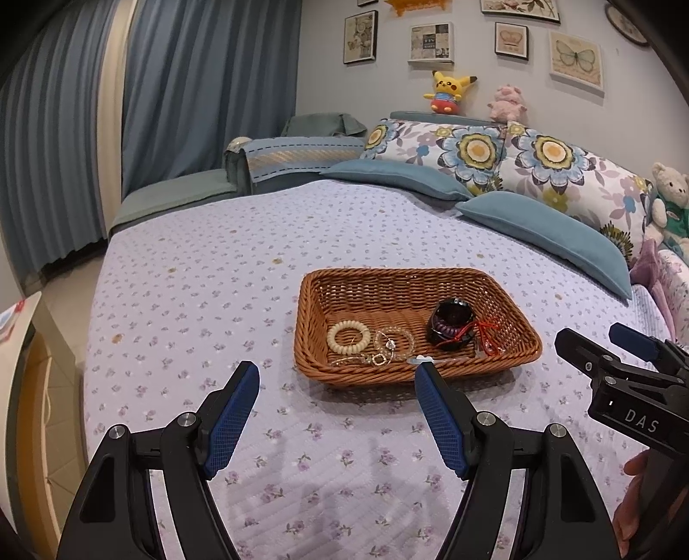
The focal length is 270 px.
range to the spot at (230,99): 161.4 cm
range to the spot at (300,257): 52.9 cm
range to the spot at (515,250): 60.3 cm
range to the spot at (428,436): 22.7 cm
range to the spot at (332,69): 152.3 cm
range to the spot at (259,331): 34.4 cm
